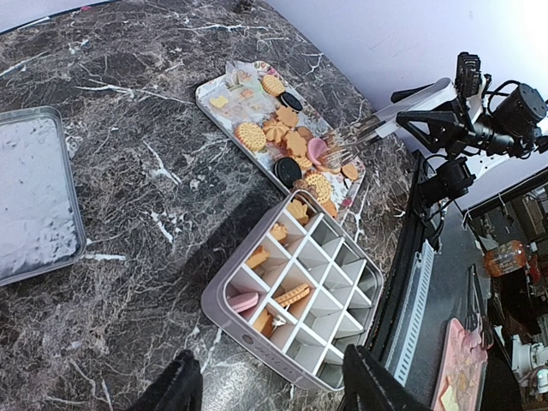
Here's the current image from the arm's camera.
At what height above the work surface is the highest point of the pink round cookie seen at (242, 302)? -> Its top is 5cm up.
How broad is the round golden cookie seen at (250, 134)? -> About 5cm.
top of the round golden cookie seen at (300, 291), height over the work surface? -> Its top is 5cm up.
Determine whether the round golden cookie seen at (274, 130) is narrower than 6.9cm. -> Yep
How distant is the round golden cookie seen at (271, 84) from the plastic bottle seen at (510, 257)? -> About 93cm apart.
